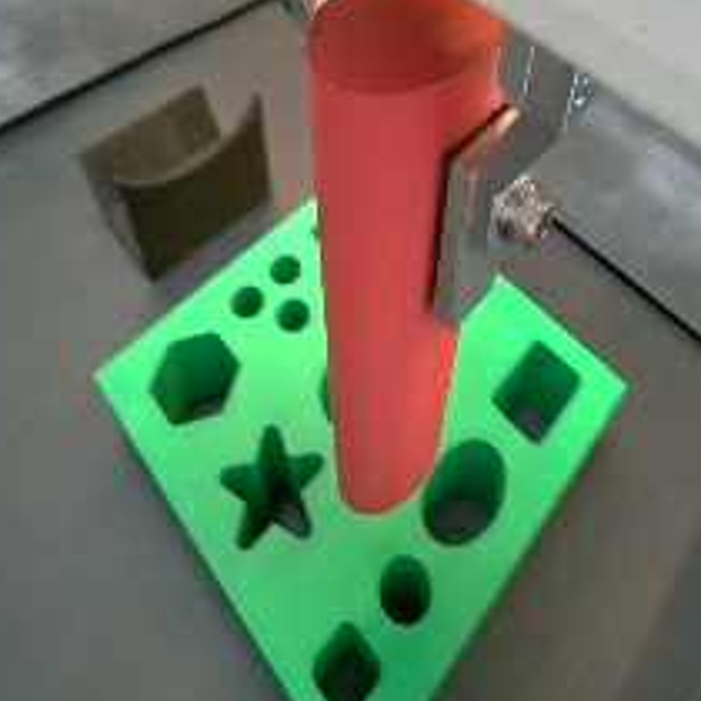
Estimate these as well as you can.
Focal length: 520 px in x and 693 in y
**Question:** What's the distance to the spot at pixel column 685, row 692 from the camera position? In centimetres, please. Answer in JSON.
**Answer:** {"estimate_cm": 27.6}

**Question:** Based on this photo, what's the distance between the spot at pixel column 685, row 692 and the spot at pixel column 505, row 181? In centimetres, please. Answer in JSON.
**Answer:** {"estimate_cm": 27.5}

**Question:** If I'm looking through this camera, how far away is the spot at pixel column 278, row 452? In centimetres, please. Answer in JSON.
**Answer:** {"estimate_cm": 31.7}

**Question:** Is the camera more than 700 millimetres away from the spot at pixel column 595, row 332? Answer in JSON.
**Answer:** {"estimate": false}

